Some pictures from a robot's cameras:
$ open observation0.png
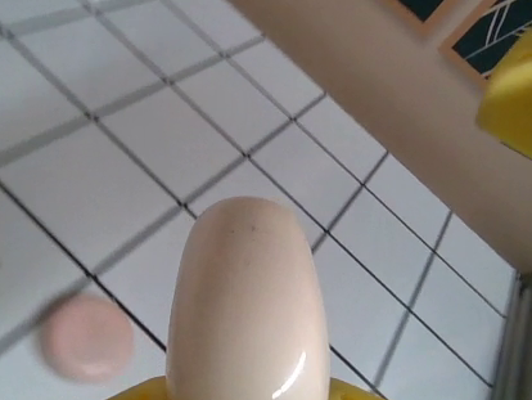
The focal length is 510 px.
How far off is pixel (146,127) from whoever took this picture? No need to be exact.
16 in

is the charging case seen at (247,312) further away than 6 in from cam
no

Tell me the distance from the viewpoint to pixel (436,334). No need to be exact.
18 in

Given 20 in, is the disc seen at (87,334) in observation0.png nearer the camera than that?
yes

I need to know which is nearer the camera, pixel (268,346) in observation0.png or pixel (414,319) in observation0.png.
pixel (268,346) in observation0.png

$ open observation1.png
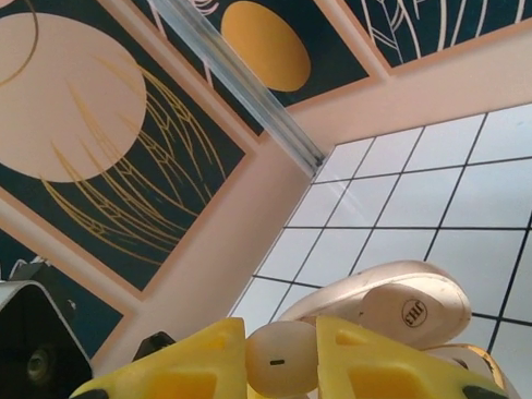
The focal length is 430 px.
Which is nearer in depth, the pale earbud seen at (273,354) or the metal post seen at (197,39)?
the pale earbud

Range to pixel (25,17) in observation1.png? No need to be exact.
24 in

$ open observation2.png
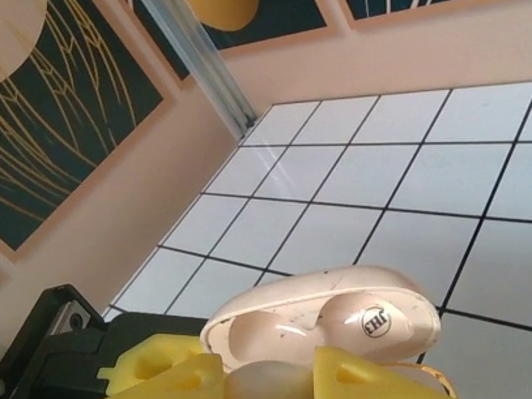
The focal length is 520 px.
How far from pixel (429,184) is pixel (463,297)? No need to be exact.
6 in

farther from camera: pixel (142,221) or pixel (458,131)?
pixel (142,221)

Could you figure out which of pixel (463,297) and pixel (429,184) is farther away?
pixel (429,184)

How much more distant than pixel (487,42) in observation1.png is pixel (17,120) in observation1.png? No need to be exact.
4 in

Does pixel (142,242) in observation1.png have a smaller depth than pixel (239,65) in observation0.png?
no

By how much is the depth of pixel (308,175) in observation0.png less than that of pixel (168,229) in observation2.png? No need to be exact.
9 in

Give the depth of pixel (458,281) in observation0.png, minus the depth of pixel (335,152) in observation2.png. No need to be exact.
-5 in

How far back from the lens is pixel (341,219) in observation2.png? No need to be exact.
22 in

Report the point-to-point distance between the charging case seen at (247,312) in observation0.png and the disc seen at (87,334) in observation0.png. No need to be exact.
9 in

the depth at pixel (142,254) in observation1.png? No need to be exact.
27 in

